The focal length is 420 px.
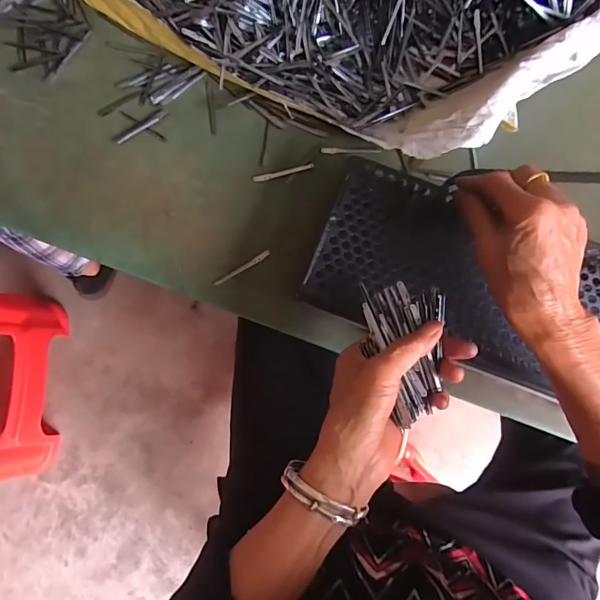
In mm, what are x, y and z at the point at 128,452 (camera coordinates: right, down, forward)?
(-394, 351, 976)

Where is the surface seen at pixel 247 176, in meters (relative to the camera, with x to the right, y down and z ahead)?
(-0.058, -0.136, 0.469)

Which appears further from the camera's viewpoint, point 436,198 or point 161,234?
point 161,234

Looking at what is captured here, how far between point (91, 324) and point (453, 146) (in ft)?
2.987

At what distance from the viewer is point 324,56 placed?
46.8 centimetres

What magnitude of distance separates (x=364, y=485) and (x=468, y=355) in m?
0.118

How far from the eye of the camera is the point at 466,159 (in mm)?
480

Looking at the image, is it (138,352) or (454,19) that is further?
(138,352)

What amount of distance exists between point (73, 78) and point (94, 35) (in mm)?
63

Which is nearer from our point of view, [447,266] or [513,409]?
[447,266]

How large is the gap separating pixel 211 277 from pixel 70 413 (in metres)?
0.750

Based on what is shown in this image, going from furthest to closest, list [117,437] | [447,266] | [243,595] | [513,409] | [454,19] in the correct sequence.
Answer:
[117,437] > [454,19] > [513,409] > [447,266] > [243,595]

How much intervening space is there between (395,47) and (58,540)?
1133 mm

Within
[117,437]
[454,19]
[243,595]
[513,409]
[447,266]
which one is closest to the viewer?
[243,595]

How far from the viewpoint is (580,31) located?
46.1cm

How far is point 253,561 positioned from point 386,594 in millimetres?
127

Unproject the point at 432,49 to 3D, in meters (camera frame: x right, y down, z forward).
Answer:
(0.155, -0.294, 0.498)

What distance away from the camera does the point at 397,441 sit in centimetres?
30.5

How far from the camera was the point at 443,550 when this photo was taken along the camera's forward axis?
1.351 feet

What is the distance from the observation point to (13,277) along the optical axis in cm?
102.4

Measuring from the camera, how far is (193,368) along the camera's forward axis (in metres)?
1.007

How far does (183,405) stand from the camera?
3.259 ft

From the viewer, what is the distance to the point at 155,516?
37.84 inches
